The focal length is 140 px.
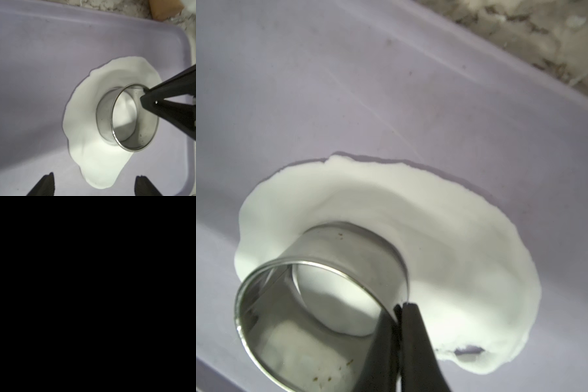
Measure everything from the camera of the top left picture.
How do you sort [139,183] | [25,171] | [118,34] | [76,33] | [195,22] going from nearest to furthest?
[139,183]
[25,171]
[76,33]
[118,34]
[195,22]

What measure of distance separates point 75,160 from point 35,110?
0.071m

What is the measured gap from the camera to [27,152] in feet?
0.440

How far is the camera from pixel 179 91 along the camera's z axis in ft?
0.368

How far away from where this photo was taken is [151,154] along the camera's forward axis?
20.8 centimetres

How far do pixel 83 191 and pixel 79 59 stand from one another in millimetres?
148

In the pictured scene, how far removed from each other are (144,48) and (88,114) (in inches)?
4.86

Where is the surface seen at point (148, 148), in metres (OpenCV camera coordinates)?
(0.078, 0.072, 0.206)

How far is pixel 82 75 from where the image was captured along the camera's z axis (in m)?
0.161

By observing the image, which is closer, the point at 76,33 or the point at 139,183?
the point at 139,183

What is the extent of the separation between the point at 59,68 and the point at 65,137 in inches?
2.87

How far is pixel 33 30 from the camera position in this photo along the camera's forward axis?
5.48 inches

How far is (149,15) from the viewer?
212 mm

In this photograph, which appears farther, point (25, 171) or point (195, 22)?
point (195, 22)

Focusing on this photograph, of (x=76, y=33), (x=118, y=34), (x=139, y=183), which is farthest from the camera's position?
(x=118, y=34)

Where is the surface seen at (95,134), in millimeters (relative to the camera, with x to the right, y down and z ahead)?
(-3, 43, 166)

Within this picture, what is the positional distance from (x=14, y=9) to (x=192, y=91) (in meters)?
0.169

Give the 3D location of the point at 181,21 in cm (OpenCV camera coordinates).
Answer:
(14.2, -12.2, 24.3)

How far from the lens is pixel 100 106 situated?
16.7 centimetres

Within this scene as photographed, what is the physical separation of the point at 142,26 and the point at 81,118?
14.9 centimetres

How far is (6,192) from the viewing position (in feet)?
0.411

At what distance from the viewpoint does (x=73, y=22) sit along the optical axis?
6.20 inches
